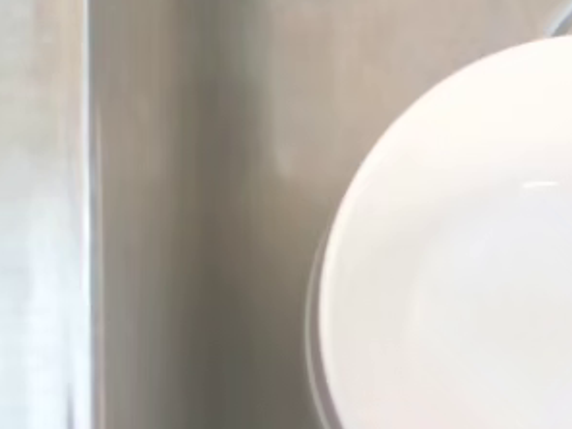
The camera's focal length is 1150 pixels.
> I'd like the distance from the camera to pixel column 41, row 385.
around 21.9 cm
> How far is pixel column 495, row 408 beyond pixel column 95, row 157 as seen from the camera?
around 10.8 cm
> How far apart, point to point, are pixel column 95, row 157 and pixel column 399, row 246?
around 12.9 cm
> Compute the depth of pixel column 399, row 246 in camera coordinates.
around 33.5 cm
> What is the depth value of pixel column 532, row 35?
around 43.1 cm
